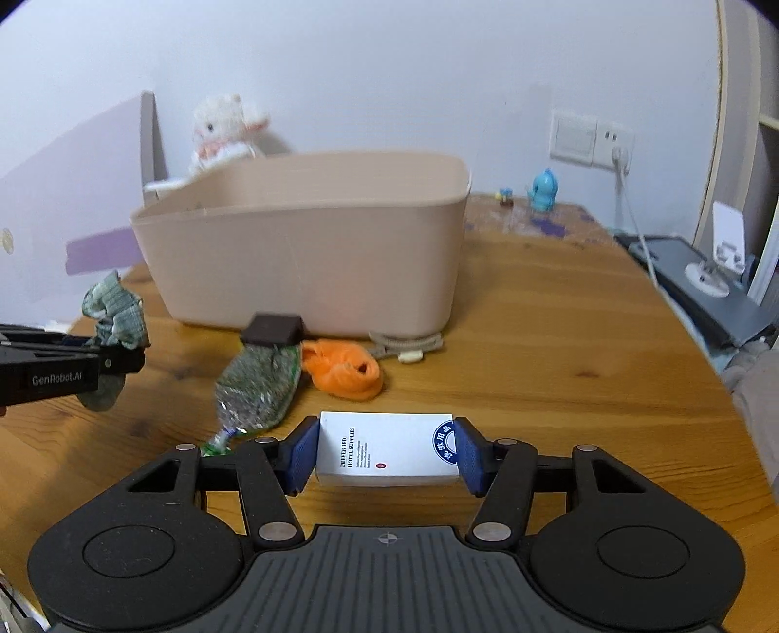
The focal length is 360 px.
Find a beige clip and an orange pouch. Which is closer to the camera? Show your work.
Beige clip: at (406, 343), depth ~ 27.8 cm
Orange pouch: at (343, 372), depth ~ 23.3 cm
Compare the depths: 23.3 < 27.8
Closer: orange pouch
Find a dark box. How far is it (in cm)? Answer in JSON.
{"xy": [270, 329], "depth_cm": 26.4}
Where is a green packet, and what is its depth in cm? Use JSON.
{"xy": [258, 389], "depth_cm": 22.7}
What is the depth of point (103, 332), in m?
0.181
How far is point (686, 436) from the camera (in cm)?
20.2
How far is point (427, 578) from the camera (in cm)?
4.7
